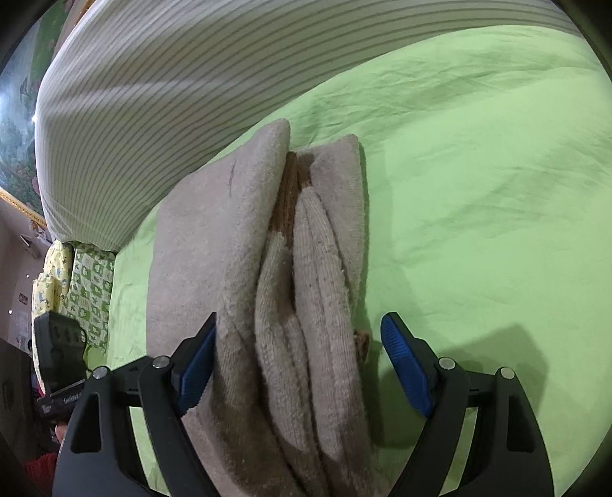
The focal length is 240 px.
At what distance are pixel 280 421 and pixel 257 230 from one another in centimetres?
9.3

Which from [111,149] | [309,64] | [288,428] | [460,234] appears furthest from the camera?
[111,149]

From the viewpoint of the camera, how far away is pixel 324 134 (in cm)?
17.8

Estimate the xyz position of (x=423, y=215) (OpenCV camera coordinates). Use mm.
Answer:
(68, -19, 118)

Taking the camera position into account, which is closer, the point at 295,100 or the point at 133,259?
the point at 295,100

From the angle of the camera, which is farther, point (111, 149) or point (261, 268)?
point (111, 149)

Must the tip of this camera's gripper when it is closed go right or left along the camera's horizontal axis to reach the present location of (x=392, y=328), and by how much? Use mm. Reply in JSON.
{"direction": "right", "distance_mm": 39}

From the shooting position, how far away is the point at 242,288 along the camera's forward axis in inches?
4.11

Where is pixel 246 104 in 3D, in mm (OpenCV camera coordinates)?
(-58, -154, 210)

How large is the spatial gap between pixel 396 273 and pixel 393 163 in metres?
0.07

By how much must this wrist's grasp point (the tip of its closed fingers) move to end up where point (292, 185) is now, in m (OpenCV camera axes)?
(-0.007, -0.076, 0.012)

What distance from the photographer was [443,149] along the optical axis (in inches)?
4.68

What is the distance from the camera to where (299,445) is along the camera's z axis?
78 millimetres

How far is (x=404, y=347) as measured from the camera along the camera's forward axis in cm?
8.3

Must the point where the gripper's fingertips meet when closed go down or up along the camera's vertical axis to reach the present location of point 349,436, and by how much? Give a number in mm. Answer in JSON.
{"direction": "down", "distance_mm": 43}

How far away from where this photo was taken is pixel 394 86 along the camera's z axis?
0.15 meters

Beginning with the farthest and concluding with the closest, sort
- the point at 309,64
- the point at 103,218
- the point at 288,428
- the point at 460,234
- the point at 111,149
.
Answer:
1. the point at 103,218
2. the point at 111,149
3. the point at 309,64
4. the point at 460,234
5. the point at 288,428

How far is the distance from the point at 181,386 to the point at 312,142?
7.47 inches

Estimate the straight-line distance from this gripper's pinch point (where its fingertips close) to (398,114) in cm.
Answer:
15.6

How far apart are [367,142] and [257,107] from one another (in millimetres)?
134

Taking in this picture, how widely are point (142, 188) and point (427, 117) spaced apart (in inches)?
15.42

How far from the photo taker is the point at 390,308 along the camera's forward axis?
0.377 feet

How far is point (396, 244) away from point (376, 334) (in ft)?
0.17

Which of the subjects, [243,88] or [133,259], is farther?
[133,259]

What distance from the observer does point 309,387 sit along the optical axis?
0.309ft

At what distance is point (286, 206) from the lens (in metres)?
0.13

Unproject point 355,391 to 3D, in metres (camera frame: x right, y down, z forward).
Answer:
(0.023, 0.060, 0.085)
